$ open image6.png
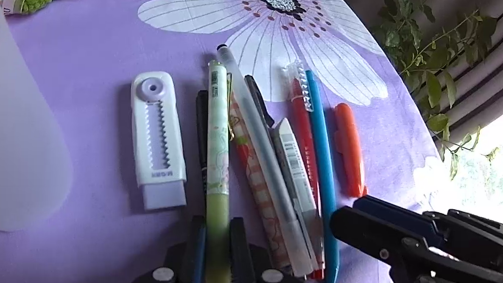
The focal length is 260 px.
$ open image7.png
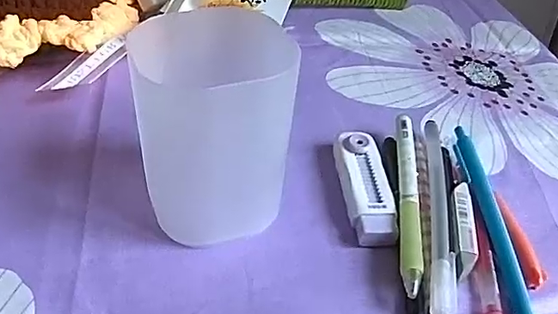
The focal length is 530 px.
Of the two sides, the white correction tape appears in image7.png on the right.
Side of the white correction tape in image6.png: left.
